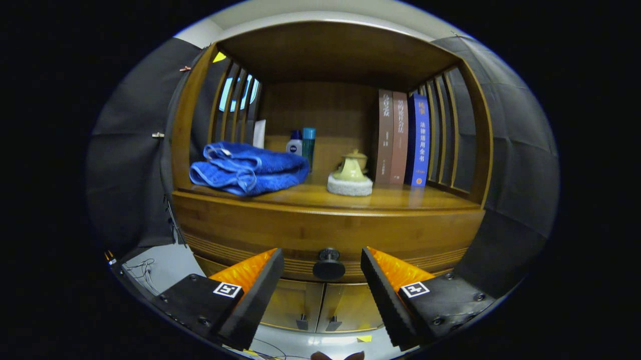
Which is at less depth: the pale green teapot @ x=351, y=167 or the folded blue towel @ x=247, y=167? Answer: The folded blue towel is closest.
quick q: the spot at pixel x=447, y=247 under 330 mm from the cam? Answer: Yes
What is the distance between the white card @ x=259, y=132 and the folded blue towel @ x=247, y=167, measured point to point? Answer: It comes to 258 mm.
